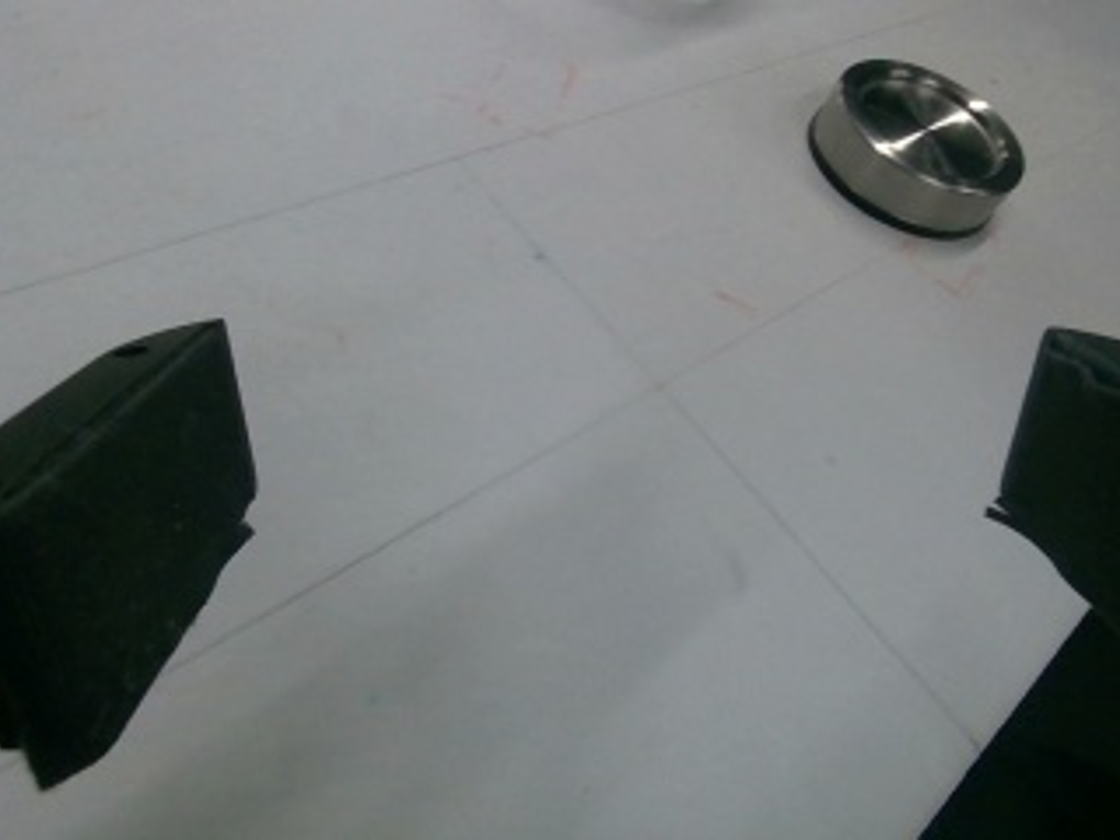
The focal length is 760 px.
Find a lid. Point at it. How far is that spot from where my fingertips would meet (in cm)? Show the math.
Where the fingertips would meet: pixel (614, 387), depth ≈ 10.8 cm
Lid: pixel (915, 148), depth ≈ 25.6 cm
Ahead = object depth - fingertip depth = 25.6 - 10.8 = 14.8 cm
Right of the fingertips ≈ 10.8 cm
Down from the fingertips ≈ -8.7 cm
Total distance = √(ahead² + right² + down²) = √(14.8² + 10.8² + (-8.7)²) = 20.3 cm
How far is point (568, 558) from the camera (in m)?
0.164
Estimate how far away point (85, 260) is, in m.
0.173
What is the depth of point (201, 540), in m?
0.076
